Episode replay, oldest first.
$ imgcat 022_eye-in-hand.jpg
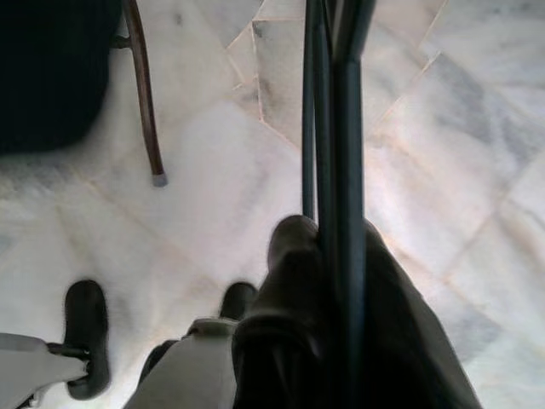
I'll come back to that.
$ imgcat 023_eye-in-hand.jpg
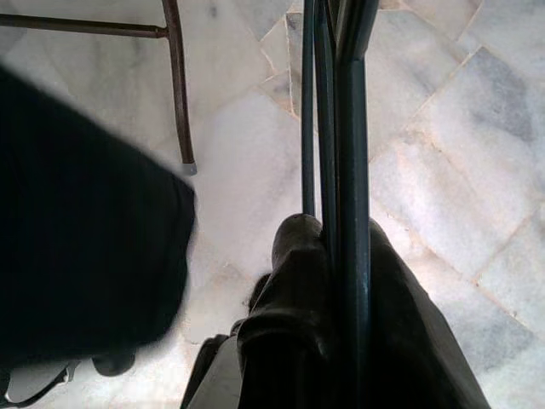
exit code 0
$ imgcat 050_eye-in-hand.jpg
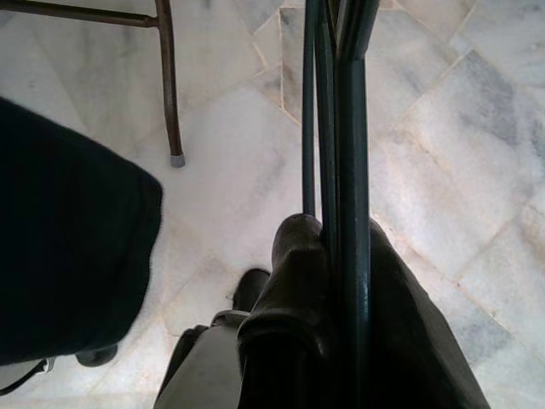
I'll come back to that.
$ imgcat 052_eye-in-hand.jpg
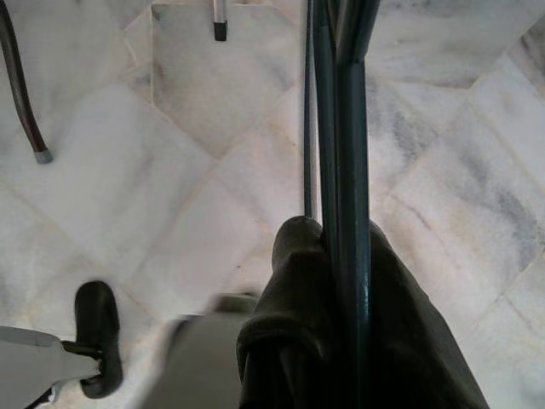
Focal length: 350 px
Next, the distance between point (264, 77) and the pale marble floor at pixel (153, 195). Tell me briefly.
Just about 30.5 centimeters.
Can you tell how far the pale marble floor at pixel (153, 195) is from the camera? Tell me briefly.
Roughly 62.5 centimeters.
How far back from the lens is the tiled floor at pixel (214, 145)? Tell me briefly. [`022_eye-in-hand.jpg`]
63.0 centimeters.
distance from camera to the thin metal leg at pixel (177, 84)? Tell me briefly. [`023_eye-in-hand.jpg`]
Estimated at 53.8 centimeters.
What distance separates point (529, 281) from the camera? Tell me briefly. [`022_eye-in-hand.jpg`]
Around 63.0 centimeters.
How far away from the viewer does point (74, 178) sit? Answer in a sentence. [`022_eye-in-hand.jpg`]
That's 60.9 centimeters.
